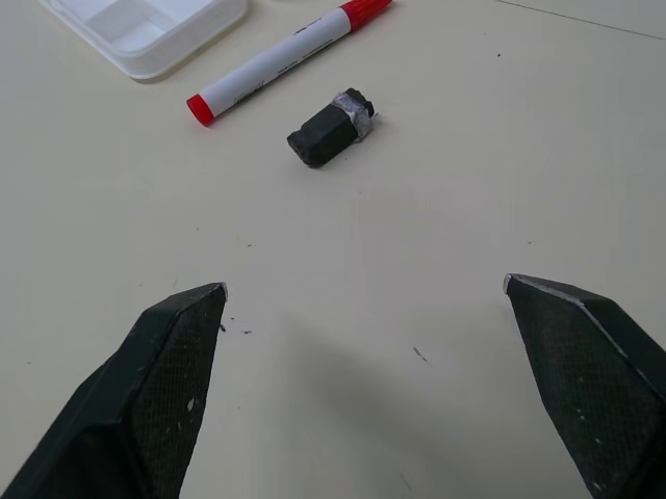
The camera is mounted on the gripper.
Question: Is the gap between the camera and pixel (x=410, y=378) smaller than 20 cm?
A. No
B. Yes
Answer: B

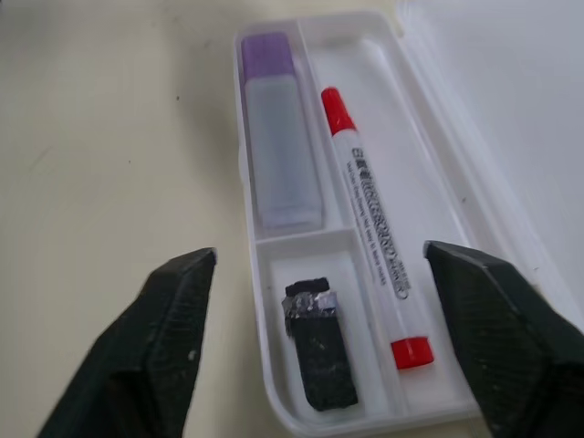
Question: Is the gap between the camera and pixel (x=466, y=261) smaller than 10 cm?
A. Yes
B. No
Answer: A

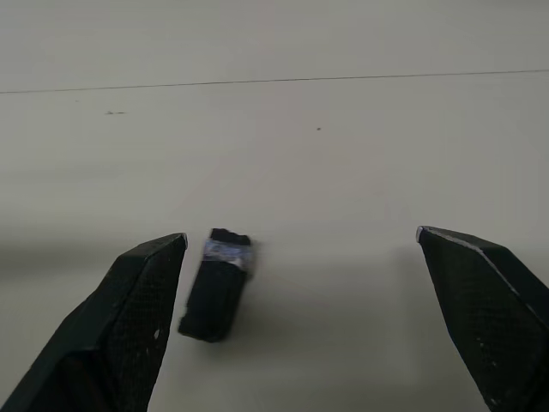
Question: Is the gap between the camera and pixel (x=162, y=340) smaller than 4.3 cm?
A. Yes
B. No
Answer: B

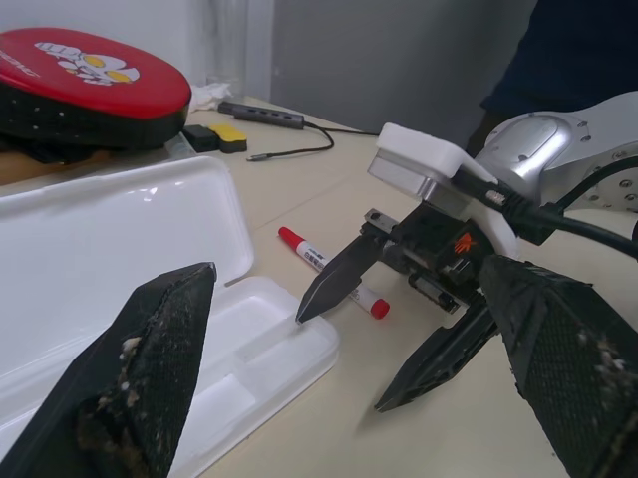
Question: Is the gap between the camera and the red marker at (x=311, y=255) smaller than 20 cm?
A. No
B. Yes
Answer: A

